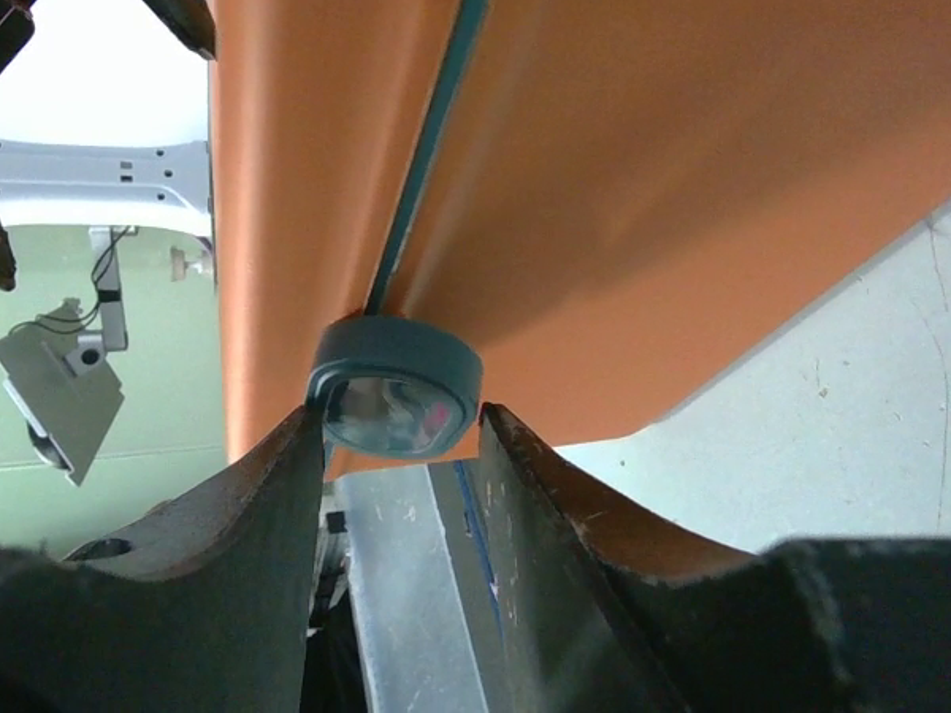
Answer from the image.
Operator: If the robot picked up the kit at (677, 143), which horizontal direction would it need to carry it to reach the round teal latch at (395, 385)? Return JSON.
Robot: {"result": "left"}
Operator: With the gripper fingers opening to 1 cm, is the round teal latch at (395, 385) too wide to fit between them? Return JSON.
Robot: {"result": true}
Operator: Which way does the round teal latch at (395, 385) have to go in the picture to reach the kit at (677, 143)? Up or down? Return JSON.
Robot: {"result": "up"}
